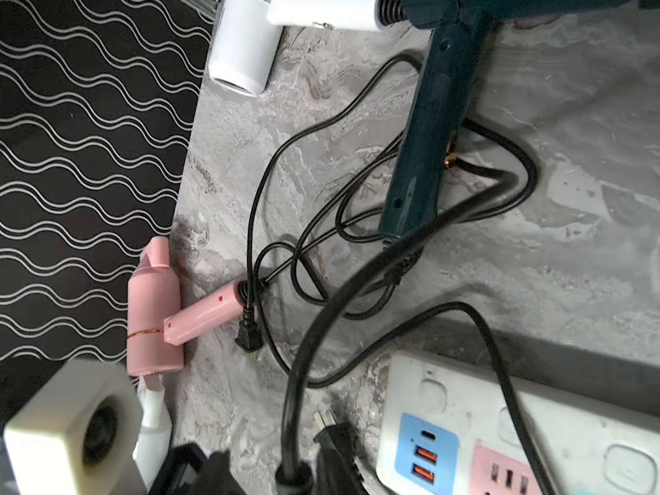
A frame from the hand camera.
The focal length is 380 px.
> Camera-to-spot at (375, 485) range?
It's roughly 27.4 cm from the lens.
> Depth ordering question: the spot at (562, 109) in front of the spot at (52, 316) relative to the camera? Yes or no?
Yes.
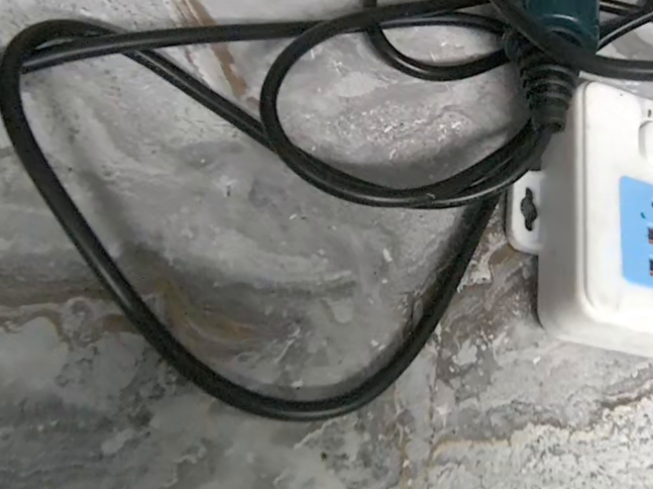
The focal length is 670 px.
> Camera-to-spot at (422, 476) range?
It's roughly 19.0 cm from the lens.
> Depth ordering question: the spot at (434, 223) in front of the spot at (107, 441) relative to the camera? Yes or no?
No.
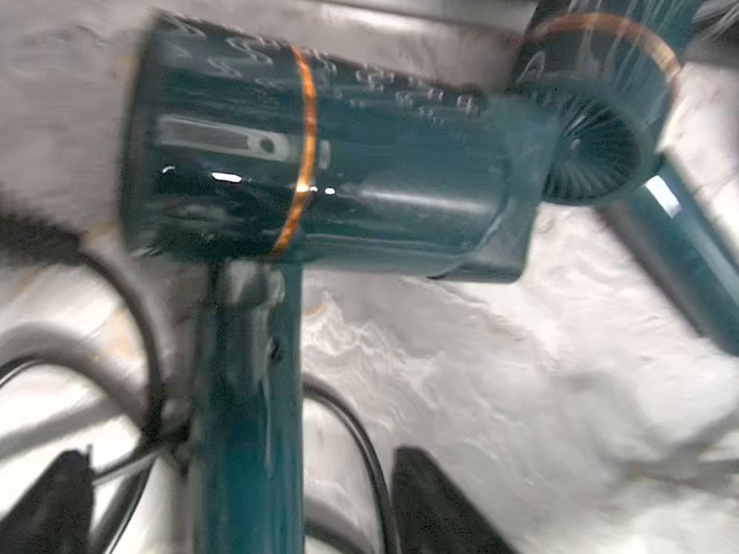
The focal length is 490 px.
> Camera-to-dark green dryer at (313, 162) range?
It's roughly 13.7 cm from the lens.
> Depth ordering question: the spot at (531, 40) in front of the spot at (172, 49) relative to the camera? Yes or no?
No.
